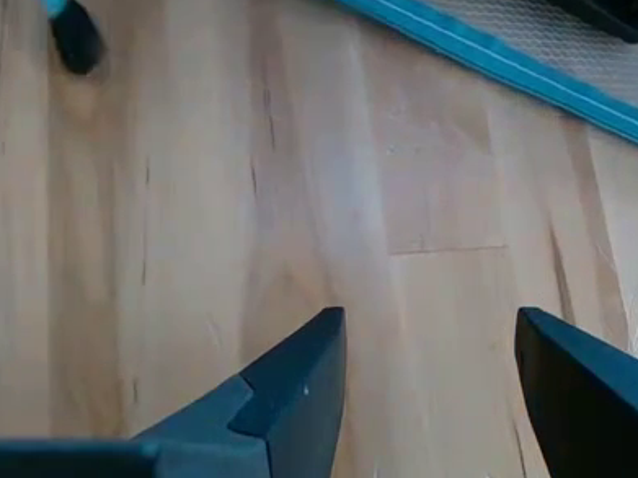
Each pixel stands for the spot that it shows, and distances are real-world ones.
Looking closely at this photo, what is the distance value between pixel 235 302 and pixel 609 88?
0.161m

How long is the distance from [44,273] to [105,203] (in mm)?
22

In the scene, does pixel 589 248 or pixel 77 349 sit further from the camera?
pixel 589 248

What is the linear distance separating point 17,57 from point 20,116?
16mm

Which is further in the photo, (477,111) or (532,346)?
(477,111)

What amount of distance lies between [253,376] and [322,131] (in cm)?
10.0

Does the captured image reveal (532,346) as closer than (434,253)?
Yes

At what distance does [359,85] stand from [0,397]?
12.5cm

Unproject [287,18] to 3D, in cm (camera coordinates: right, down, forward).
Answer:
(-0.9, -6.8, 16.6)

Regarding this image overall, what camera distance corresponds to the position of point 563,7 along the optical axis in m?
0.187

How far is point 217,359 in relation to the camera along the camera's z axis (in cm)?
13.8

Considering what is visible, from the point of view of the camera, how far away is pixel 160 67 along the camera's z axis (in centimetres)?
15.3

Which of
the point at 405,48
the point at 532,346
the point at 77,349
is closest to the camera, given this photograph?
the point at 532,346

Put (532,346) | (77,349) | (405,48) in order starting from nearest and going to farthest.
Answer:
(532,346)
(77,349)
(405,48)

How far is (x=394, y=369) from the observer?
5.84 inches

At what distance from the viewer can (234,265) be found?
14.5cm

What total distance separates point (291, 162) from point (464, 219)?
0.057 m

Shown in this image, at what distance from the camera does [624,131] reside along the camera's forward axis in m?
0.185

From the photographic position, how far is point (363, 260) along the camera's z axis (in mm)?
154

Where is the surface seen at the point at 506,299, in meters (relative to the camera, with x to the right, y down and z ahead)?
(0.060, 0.019, 0.162)

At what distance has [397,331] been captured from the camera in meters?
0.151

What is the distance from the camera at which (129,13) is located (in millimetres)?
154

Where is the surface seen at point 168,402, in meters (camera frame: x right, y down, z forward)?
(-0.036, 0.040, 0.133)
